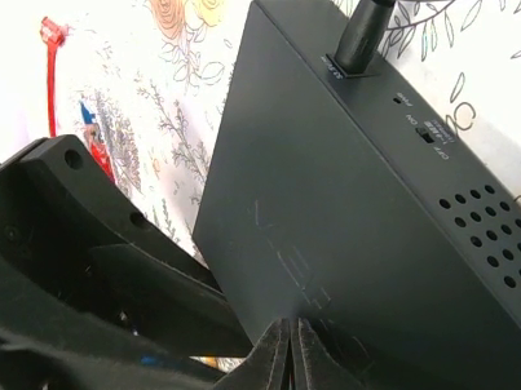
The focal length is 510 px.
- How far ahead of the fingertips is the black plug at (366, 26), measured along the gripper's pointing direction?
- 0.030m
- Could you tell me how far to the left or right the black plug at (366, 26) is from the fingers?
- 0.017m right
